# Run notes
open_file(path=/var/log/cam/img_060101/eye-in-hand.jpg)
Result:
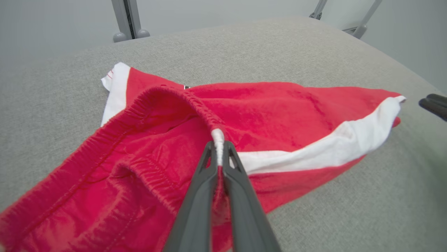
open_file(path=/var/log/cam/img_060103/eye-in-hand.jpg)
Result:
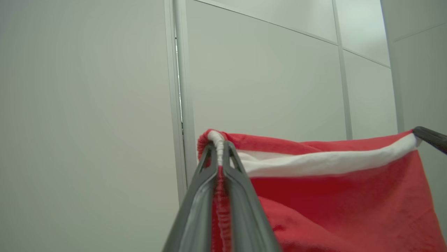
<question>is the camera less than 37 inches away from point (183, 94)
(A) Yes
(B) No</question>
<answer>(A)</answer>
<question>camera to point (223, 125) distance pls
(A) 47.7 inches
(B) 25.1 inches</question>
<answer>(B)</answer>
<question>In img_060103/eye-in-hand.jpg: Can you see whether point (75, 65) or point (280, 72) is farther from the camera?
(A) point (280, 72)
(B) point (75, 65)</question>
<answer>(A)</answer>
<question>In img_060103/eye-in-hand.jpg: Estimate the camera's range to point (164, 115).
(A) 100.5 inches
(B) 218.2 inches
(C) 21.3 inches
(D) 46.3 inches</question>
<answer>(C)</answer>
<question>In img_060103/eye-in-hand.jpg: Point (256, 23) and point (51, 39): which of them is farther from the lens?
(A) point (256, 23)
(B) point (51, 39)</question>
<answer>(A)</answer>
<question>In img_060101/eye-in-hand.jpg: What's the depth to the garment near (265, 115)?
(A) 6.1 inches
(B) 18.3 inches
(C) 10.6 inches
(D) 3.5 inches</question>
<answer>(A)</answer>
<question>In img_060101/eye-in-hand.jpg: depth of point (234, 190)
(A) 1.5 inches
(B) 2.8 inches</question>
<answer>(B)</answer>
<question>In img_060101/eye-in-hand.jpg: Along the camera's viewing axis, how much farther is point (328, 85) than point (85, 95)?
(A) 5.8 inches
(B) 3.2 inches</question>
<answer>(B)</answer>
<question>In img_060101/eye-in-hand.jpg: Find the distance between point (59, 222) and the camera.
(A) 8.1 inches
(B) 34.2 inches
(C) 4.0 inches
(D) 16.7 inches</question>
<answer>(C)</answer>
